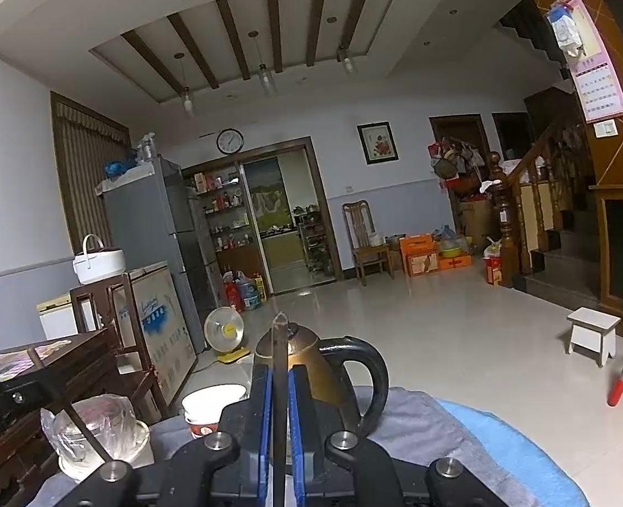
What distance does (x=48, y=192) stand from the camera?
1.91 m

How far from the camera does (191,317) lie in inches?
108.68

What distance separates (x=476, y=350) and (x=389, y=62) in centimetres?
372.0

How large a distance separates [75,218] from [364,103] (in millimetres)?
3973

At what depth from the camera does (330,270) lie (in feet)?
16.08

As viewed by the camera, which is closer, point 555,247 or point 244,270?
point 555,247

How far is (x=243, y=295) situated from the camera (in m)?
4.16

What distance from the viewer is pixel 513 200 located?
2647 mm

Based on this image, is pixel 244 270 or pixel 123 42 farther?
pixel 244 270

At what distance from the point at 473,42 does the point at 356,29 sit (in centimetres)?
204.3

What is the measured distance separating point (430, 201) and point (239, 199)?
2738mm

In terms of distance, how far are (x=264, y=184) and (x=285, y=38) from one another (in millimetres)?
2301

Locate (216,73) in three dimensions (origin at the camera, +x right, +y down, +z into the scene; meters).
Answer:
(-0.998, -2.032, 3.331)

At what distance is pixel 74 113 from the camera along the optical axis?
2.38 meters

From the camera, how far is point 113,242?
2.69 meters

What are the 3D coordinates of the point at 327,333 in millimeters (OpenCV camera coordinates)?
(137, 665, 2785)

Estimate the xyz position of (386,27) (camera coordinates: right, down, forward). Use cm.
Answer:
(85.9, -242.4, 301.0)

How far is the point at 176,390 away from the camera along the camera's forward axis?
2.05m

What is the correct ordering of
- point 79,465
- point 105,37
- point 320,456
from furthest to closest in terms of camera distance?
point 105,37
point 79,465
point 320,456

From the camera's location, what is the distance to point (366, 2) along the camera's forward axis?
2533 mm

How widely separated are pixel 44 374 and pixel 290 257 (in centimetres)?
498.2

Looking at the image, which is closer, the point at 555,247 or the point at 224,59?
the point at 555,247

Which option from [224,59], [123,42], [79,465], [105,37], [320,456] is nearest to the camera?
[320,456]
